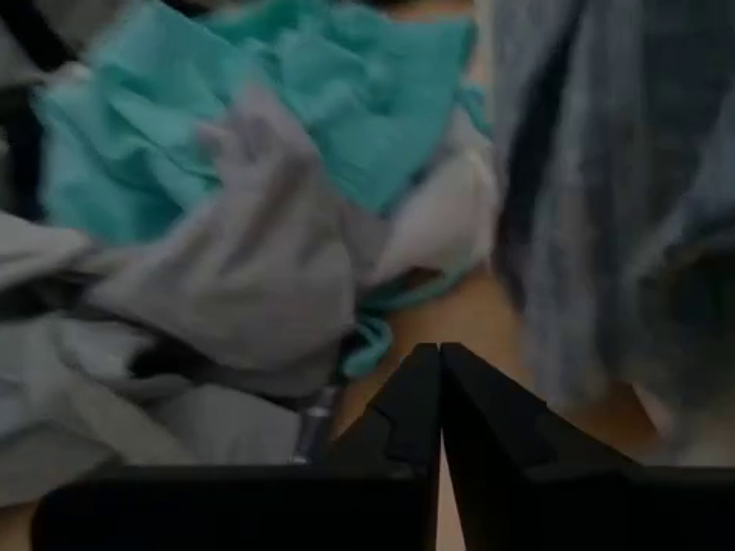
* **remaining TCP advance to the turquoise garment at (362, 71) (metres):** 0.286
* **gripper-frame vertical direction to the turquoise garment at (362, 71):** up
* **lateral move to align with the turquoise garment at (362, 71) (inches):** left 1.3
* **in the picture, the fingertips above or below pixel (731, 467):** above
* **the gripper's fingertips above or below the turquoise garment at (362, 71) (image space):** below
